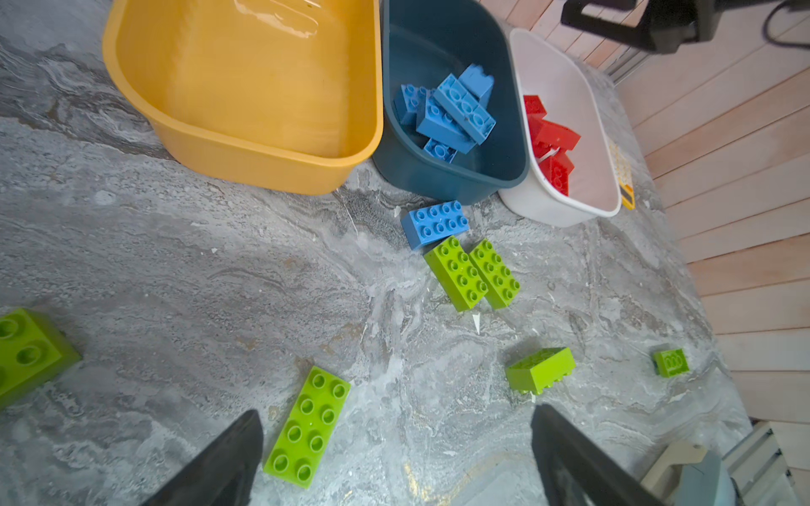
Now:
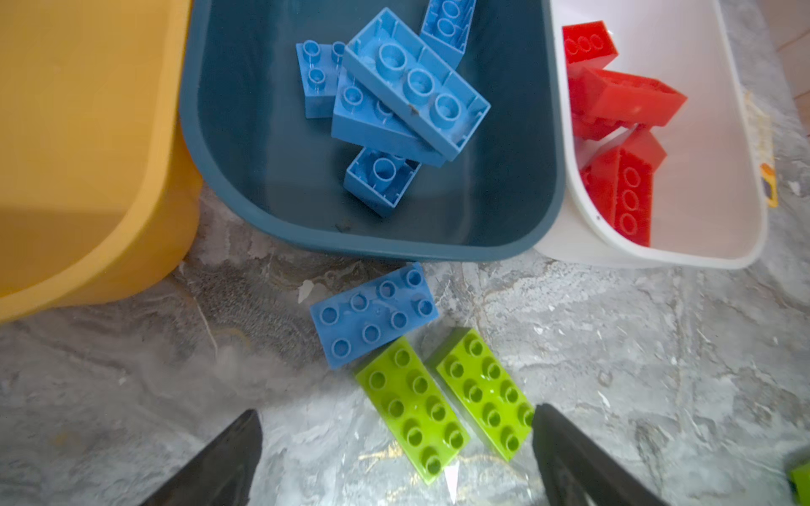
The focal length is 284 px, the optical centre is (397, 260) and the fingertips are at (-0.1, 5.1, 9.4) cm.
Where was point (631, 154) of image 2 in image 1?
[557, 162]
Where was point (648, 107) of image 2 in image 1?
[563, 139]
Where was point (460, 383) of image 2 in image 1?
[482, 261]
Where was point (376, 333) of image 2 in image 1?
[442, 228]
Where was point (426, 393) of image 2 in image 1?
[467, 262]
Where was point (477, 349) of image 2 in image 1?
[489, 247]
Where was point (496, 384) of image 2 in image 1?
[499, 266]
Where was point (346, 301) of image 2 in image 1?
[427, 211]
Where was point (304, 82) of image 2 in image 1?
[407, 104]
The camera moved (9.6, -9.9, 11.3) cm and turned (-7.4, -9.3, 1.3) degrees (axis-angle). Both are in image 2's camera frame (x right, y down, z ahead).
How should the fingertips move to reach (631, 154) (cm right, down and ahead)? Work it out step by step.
Same point in image 1: (557, 162)
Lens distortion: small, but non-square pixels can throw off triangulation
Depth by eye ~ 18.8 cm
Right of the camera ~ 15.6 cm
Down from the camera ~ -6.6 cm
Offset = (right, down, depth) - fingertips = (15.6, -6.6, 18.8) - (-0.1, 5.1, 9.4) = (15.7, -11.7, 9.4) cm
Between the fingers? no
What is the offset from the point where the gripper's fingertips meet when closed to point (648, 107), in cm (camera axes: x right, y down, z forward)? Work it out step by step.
Same point in image 1: (563, 139)
Lens distortion: small, but non-square pixels can throw off triangulation
Depth by eye ~ 19.1 cm
Right of the camera ~ 17.0 cm
Down from the camera ~ -9.6 cm
Offset = (right, down, depth) - fingertips = (17.0, -9.6, 19.1) - (-0.1, 5.1, 9.4) = (17.1, -14.7, 9.7) cm
Between the fingers? no
